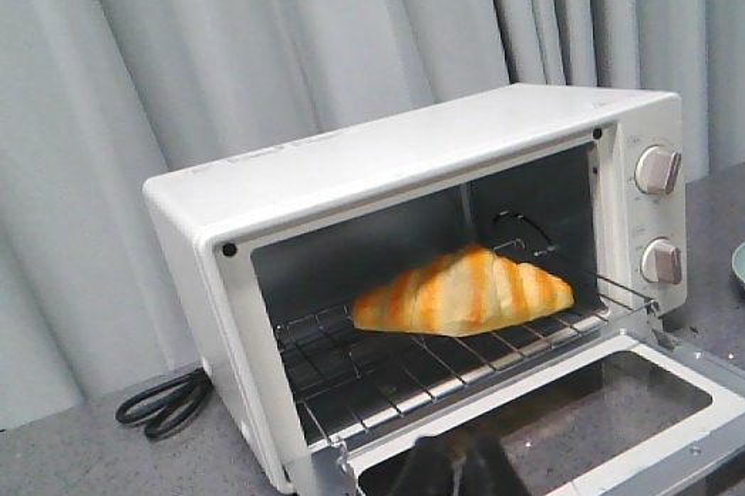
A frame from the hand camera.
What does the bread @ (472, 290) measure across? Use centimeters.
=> roughly 5.8 cm
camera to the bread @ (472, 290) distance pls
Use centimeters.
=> roughly 46.2 cm
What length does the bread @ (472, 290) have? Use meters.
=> roughly 0.141 m
